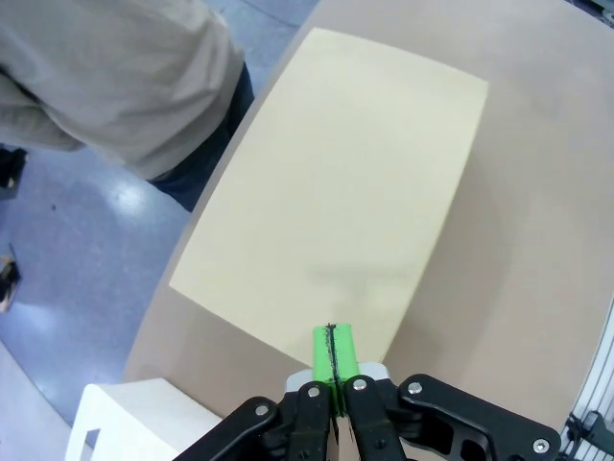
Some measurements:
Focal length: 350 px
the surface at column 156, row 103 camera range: 19 inches.
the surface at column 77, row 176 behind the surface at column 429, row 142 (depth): 58 inches.
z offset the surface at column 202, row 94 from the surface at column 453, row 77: 8 inches.
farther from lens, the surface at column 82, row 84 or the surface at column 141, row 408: The surface at column 82, row 84.
